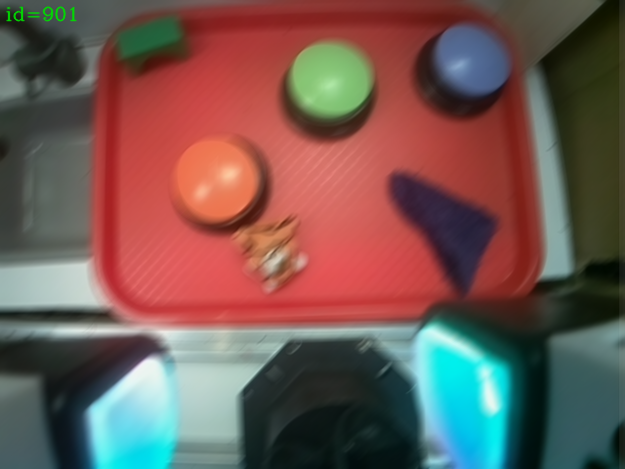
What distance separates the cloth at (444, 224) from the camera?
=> 29.2 centimetres
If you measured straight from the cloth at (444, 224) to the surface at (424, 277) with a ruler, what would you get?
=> 5.2 centimetres
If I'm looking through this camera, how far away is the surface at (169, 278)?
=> 30.0 centimetres
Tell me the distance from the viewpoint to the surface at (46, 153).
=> 31.7 centimetres
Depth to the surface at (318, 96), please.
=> 28.3 centimetres
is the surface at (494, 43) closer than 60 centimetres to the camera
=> Yes
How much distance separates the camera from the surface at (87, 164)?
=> 31.7 centimetres
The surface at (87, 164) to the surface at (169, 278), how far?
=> 14.7 centimetres
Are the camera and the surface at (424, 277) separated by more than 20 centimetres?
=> Yes
